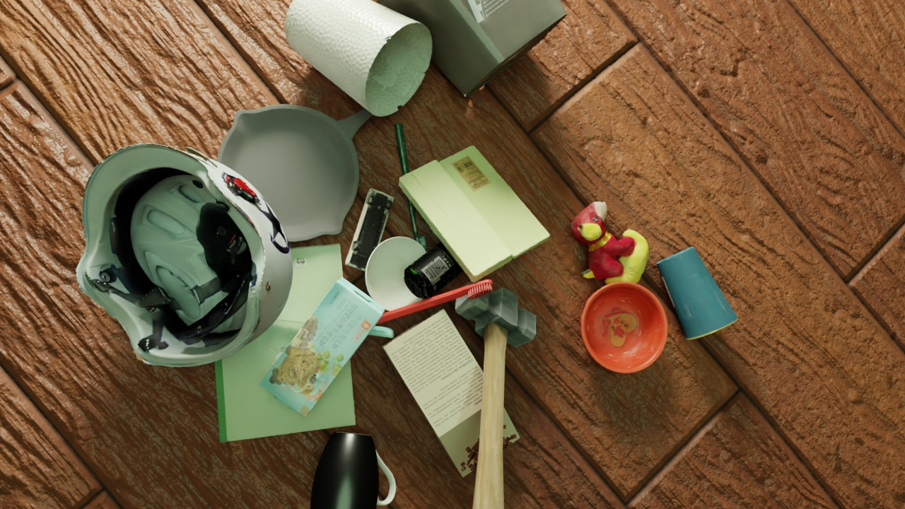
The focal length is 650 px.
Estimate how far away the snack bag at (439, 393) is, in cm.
88.1
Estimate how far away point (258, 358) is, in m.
0.88
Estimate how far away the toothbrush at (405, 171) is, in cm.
93.1
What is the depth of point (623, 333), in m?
0.92
